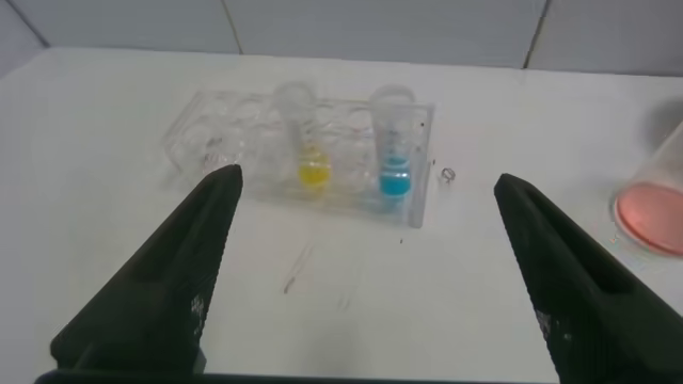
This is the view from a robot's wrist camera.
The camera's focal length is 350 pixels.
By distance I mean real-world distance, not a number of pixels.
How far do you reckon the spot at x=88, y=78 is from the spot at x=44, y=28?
Around 15.6 centimeters.

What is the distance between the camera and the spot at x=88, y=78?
Maybe 52.7 centimeters.

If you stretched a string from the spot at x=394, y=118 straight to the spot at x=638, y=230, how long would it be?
Estimated: 22.7 centimeters.

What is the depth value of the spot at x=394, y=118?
I'd say 25.1 centimeters.

